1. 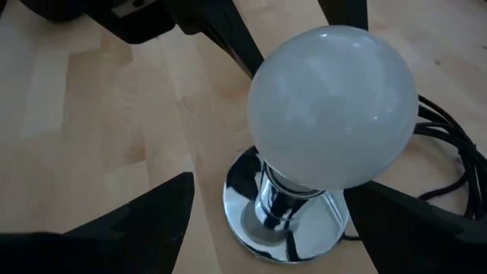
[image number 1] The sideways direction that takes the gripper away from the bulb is left.
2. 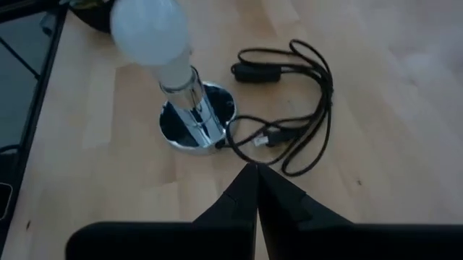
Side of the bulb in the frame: left.
